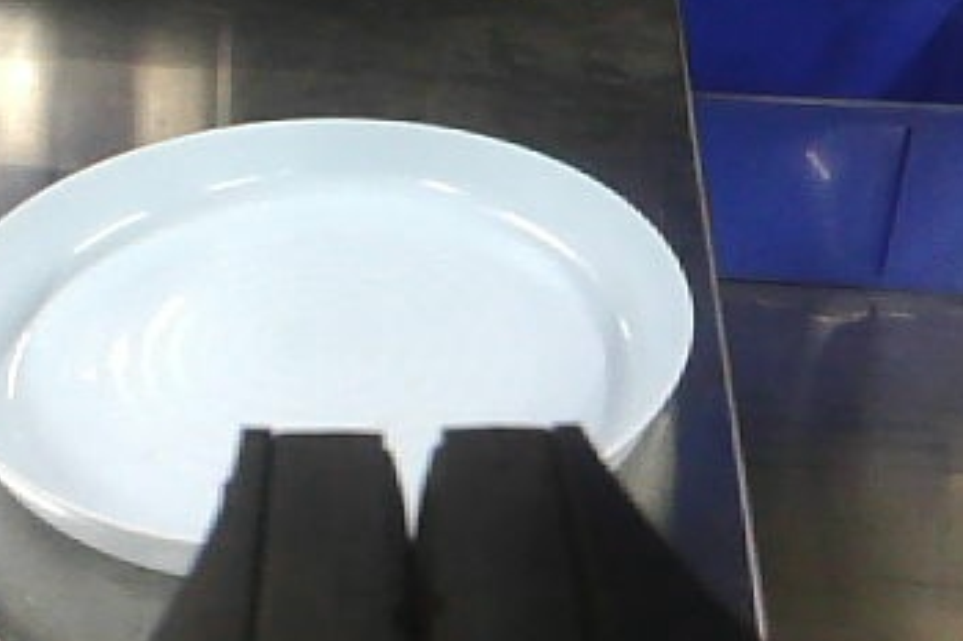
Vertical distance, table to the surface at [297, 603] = 14 cm
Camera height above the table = 20 cm
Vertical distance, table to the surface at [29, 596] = 0 cm
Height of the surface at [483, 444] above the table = 13 cm
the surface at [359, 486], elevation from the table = 13 cm
